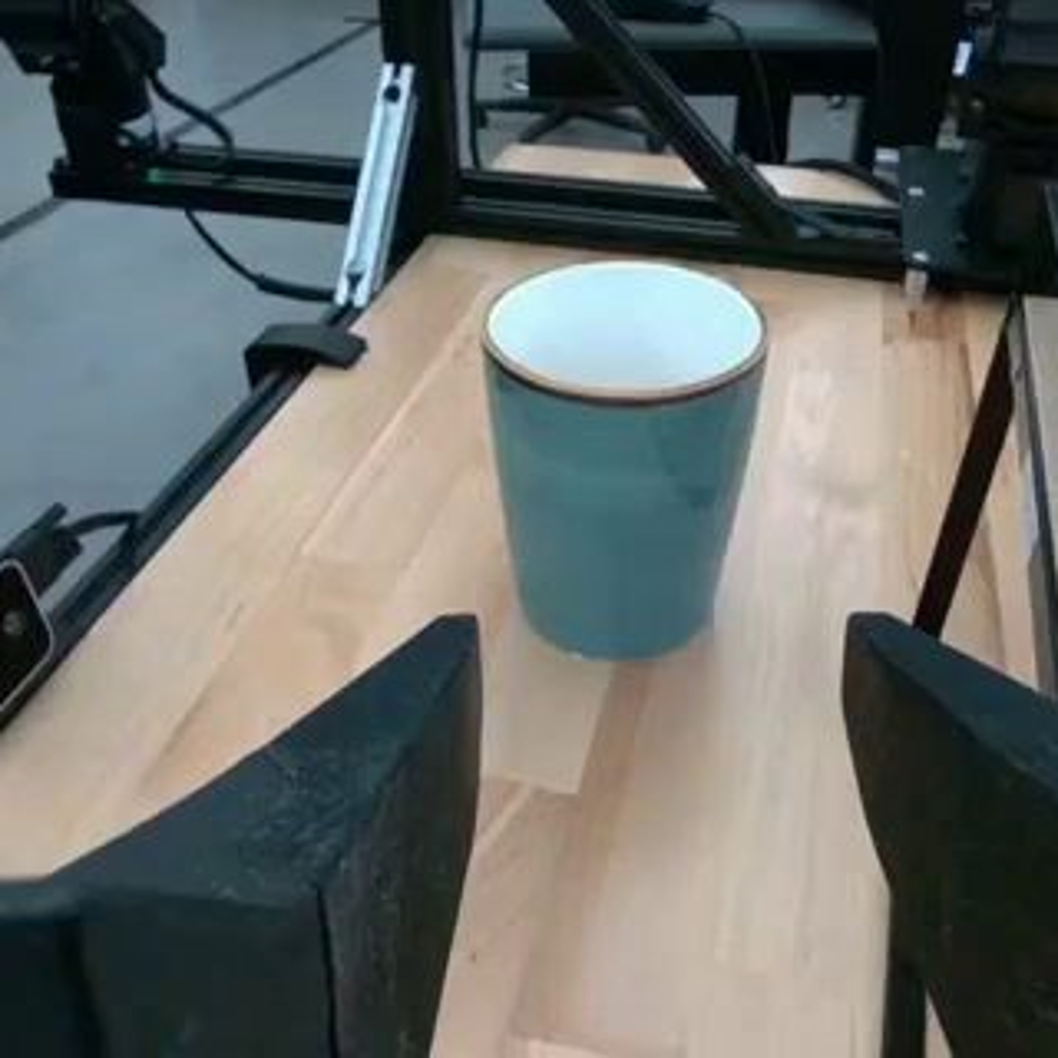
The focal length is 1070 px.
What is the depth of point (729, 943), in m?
0.300
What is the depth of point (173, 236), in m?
2.467
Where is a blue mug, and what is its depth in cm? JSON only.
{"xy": [623, 342], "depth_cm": 34.1}
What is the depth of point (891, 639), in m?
0.098
